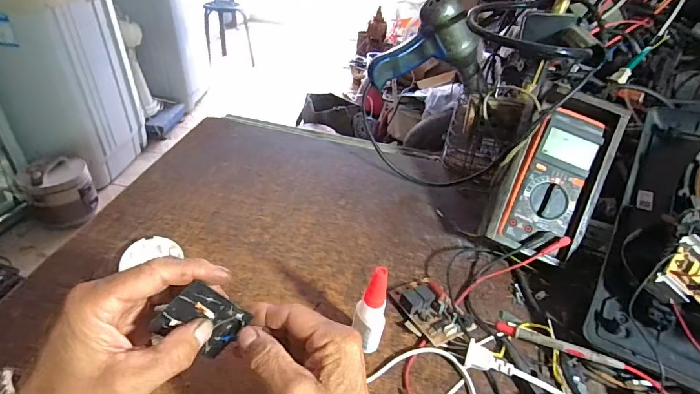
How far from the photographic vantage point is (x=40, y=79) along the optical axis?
1.526 m

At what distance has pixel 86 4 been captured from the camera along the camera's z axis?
1.584 metres

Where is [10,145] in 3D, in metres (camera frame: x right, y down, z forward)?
(-1.262, -0.193, 1.503)

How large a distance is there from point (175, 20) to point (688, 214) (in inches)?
96.46

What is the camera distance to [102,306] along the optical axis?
24.4cm

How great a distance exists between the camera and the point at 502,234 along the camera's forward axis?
1.603ft

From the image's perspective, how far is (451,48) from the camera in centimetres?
54.6

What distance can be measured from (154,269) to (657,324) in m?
0.458

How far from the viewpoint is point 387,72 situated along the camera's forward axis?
21.94 inches

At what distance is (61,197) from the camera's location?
62.16 inches

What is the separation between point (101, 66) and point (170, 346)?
6.100 ft

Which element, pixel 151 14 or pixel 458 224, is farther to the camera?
pixel 151 14

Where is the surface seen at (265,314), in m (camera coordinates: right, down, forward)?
(-0.062, 0.087, 0.300)

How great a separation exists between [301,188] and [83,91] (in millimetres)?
1532

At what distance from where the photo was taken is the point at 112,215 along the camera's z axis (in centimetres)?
48.8

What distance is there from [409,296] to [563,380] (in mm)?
161

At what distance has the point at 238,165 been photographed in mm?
595

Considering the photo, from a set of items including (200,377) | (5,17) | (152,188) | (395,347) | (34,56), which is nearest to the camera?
(200,377)

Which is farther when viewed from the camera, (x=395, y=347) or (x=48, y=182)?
(x=48, y=182)

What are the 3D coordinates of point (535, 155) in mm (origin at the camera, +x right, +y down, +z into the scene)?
(230, -52, 501)

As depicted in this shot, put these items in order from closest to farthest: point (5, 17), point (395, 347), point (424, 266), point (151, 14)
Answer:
1. point (395, 347)
2. point (424, 266)
3. point (5, 17)
4. point (151, 14)

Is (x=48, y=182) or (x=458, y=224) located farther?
(x=48, y=182)

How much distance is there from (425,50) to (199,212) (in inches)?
14.56
